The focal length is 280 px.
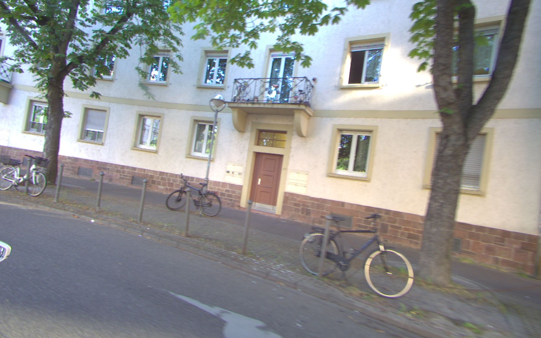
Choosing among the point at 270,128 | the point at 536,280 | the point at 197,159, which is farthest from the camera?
the point at 197,159

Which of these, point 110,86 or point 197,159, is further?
point 110,86

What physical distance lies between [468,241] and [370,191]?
113 inches

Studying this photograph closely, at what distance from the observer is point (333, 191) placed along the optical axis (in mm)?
9659

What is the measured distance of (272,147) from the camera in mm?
12900

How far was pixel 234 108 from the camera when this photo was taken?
10644 millimetres

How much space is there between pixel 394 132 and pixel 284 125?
3916mm

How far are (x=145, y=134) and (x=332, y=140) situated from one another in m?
9.24

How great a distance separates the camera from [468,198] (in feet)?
24.7

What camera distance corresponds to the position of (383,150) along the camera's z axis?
29.3 feet

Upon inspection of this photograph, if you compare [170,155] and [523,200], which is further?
[170,155]

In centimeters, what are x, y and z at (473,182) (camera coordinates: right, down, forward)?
(560, 15, 772)

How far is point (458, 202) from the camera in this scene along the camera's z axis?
191 inches

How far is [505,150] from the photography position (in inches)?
287

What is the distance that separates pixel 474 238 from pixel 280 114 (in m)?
7.15

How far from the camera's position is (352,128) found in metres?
9.45

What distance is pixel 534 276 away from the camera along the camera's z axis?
6.61m

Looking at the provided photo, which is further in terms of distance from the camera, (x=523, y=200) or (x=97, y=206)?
(x=97, y=206)

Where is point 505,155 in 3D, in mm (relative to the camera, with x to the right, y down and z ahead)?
(6108, -518, 7277)

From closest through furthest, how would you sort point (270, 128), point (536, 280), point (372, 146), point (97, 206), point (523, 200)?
point (536, 280) < point (523, 200) < point (97, 206) < point (372, 146) < point (270, 128)

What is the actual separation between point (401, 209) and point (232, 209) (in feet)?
19.7

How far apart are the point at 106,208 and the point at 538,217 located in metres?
11.2

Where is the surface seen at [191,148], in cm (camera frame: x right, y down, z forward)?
(-355, -120, 1235)
